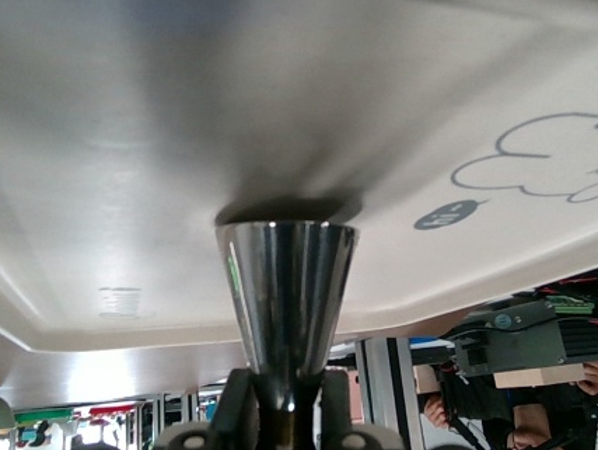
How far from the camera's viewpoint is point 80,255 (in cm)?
17.1

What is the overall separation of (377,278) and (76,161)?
17.6 cm

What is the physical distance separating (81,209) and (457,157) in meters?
0.090

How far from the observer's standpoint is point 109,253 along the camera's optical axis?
6.71 inches

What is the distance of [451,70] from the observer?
88mm

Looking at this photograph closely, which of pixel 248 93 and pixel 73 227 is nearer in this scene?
pixel 248 93

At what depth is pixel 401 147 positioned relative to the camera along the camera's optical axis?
11.6cm

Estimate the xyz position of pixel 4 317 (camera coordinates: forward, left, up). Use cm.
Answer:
(21.2, 11.3, -3.5)

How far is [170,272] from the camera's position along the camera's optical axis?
203mm

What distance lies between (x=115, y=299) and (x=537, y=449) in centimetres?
171.3

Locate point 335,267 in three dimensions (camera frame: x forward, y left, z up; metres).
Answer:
(0.145, -0.010, -0.011)

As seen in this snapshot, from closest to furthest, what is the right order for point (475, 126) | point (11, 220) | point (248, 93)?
point (248, 93), point (475, 126), point (11, 220)

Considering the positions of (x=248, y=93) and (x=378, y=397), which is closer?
(x=248, y=93)

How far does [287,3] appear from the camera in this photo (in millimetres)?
68

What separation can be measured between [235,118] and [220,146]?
0.012m

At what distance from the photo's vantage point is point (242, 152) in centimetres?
11.1

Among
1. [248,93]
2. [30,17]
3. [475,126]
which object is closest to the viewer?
[30,17]

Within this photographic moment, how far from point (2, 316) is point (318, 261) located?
136mm

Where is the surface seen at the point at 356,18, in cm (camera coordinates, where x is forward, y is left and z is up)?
(7.2, -0.8, 2.8)

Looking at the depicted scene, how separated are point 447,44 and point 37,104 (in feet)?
0.211

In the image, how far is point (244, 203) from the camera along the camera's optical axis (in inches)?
5.53

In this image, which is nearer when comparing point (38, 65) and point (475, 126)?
point (38, 65)

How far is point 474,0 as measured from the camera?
70mm
